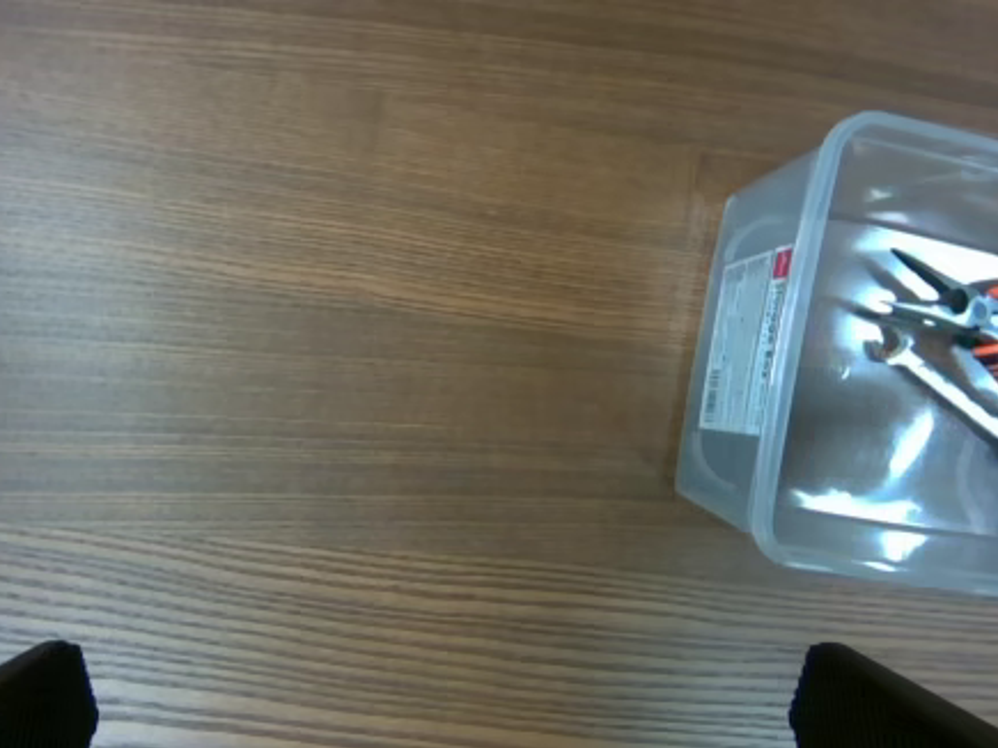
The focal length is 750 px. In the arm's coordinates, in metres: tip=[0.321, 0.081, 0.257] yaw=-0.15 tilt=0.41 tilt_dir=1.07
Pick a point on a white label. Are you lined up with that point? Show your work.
White label: at (755, 276)
Spot straight below the gripper: (363, 447)
Offset right in the image ≈ 0.177 m
Offset up in the image ≈ 0.082 m
Image right, in the arm's axes = (cos(yaw), sin(yaw)) = (cos(-0.15), sin(-0.15)) = (0.989, -0.149)
Image up, in the arm's axes = (-sin(yaw), cos(yaw)) = (0.149, 0.989)
Move = offset right * image right + offset up * image up = 0.177 * (0.989, -0.149) + 0.082 * (0.149, 0.989) = (0.187, 0.055) m
New position = tip + move = (0.321, 0.081) + (0.187, 0.055) = (0.508, 0.136) m
Distance to move = sqrt(0.187^2 + 0.055^2) = 0.195 m
Lined up (within 0.02 m)? 0.195 >= 0.02, so no
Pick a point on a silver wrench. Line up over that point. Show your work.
Silver wrench: at (893, 352)
Spot straight below the gripper: (363, 447)
Offset right in the image ≈ 0.290 m
Offset up in the image ≈ 0.050 m
Image right, in the arm's axes = (cos(yaw), sin(yaw)) = (cos(-0.15), sin(-0.15)) = (0.989, -0.149)
Image up, in the arm's axes = (-sin(yaw), cos(yaw)) = (0.149, 0.989)
Move = offset right * image right + offset up * image up = 0.290 * (0.989, -0.149) + 0.050 * (0.149, 0.989) = (0.294, 0.006) m
New position = tip + move = (0.321, 0.081) + (0.294, 0.006) = (0.615, 0.087) m
Distance to move = sqrt(0.294^2 + 0.006^2) = 0.294 m
Already lined up (within 0.02 m)? 0.294 >= 0.02, so no
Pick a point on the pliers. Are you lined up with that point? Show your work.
Pliers: at (964, 308)
Spot straight below the gripper: (363, 447)
Offset right in the image ≈ 0.333 m
Offset up in the image ≈ 0.075 m
Image right, in the arm's axes = (cos(yaw), sin(yaw)) = (cos(-0.15), sin(-0.15)) = (0.989, -0.149)
Image up, in the arm's axes = (-sin(yaw), cos(yaw)) = (0.149, 0.989)
Move = offset right * image right + offset up * image up = 0.333 * (0.989, -0.149) + 0.075 * (0.149, 0.989) = (0.341, 0.025) m
New position = tip + move = (0.321, 0.081) + (0.341, 0.025) = (0.662, 0.106) m
Distance to move = sqrt(0.341^2 + 0.025^2) = 0.342 m
Lined up (within 0.02 m)? 0.342 >= 0.02, so no
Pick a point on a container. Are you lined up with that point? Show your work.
Container: at (831, 460)
Spot straight below the gripper: (363, 447)
Offset right in the image ≈ 0.255 m
Offset up in the image ≈ -0.010 m
Image right, in the arm's axes = (cos(yaw), sin(yaw)) = (cos(-0.15), sin(-0.15)) = (0.989, -0.149)
Image up, in the arm's axes = (-sin(yaw), cos(yaw)) = (0.149, 0.989)
Move = offset right * image right + offset up * image up = 0.255 * (0.989, -0.149) + (-0.010) * (0.149, 0.989) = (0.251, -0.048) m
New position = tip + move = (0.321, 0.081) + (0.251, -0.048) = (0.572, 0.033) m
Distance to move = sqrt(0.251^2 + (-0.048)^2) = 0.256 m
Lined up (within 0.02 m)? 0.256 >= 0.02, so no
